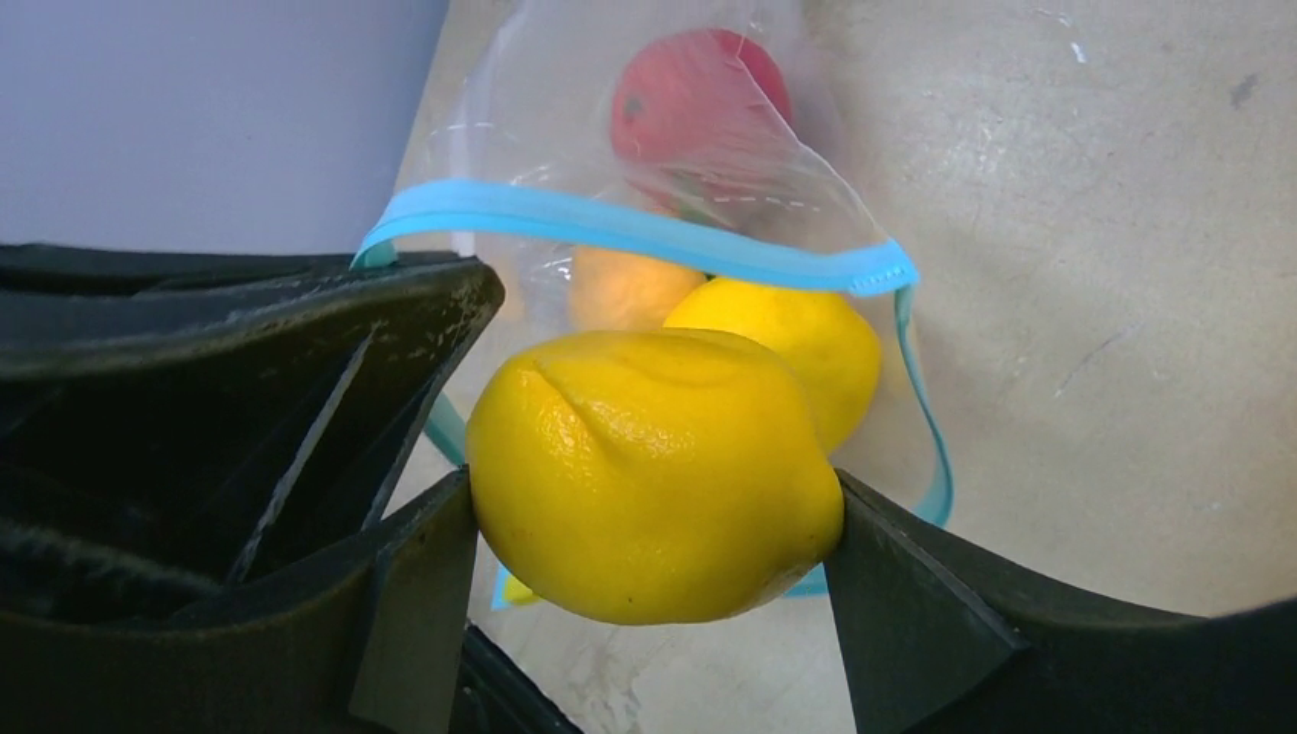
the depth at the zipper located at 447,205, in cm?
12.0 cm.
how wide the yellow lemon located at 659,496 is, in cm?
6.9 cm.
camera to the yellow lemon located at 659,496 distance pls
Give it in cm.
11.3 cm.
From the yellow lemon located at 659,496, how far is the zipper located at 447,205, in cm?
6.5 cm.
